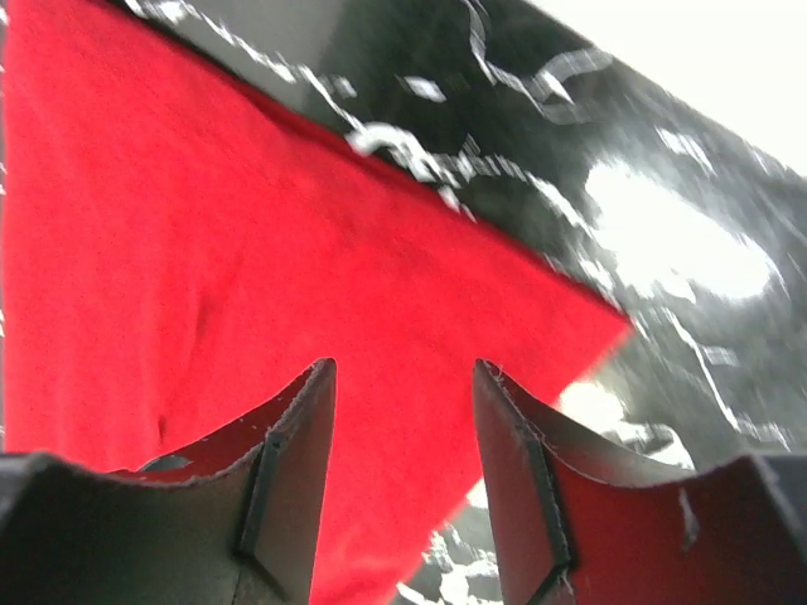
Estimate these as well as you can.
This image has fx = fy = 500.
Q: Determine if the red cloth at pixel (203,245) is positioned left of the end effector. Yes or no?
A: yes
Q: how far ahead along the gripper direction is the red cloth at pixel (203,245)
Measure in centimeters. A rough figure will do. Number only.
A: 7
